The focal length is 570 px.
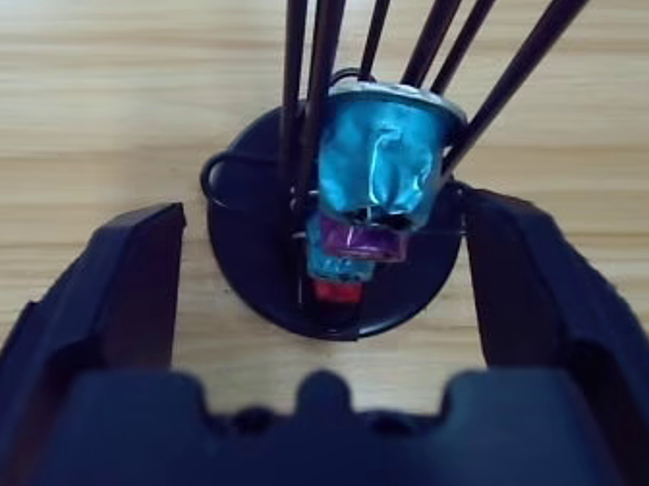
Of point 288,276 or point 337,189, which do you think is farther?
point 288,276

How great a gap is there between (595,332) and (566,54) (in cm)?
25.1

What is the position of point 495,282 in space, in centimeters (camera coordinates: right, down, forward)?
(3.2, 0.7, 10.8)

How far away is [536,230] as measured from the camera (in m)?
0.10

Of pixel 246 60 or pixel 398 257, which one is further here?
pixel 246 60

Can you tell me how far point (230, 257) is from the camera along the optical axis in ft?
0.78

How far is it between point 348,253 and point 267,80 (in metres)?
0.14

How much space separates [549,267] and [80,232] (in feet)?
0.67

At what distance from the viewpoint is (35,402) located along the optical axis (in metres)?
0.07

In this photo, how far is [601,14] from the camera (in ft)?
0.98

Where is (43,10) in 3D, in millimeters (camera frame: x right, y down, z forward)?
(-132, -110, 268)

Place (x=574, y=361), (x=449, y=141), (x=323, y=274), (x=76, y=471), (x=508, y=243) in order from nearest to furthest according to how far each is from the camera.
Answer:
(x=76, y=471) < (x=574, y=361) < (x=508, y=243) < (x=449, y=141) < (x=323, y=274)

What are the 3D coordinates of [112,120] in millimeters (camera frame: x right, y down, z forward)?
(-95, -55, 257)

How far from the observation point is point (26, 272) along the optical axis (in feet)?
0.77

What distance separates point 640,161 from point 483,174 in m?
0.08

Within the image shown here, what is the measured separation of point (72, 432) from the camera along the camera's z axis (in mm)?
58

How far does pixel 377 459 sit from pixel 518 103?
25.8 centimetres

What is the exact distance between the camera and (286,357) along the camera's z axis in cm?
23.7

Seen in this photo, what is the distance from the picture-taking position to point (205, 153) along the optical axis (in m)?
0.26

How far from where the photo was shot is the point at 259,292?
23.5 centimetres

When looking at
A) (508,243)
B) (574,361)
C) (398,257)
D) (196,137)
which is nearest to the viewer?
(574,361)

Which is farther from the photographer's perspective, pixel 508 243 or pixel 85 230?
pixel 85 230

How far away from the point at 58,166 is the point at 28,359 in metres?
0.19
